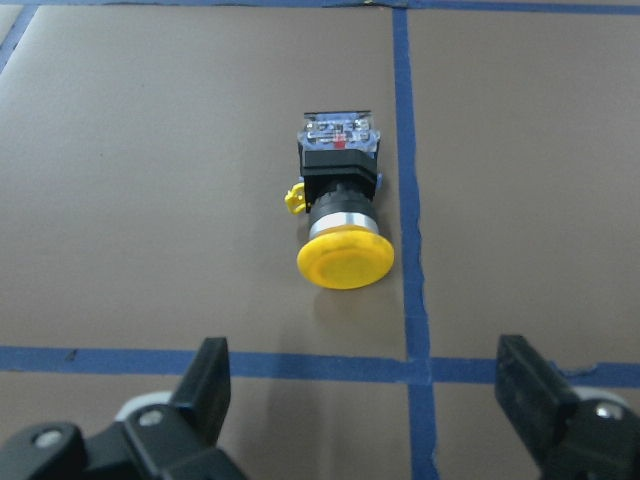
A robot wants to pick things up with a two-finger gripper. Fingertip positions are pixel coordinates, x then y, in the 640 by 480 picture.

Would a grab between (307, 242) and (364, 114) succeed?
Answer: No

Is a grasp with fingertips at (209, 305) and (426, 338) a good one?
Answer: No

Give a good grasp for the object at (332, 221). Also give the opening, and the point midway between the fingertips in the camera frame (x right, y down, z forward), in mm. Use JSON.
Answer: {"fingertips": [[262, 210], [399, 204]], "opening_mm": 62, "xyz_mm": [1, -14, 213]}

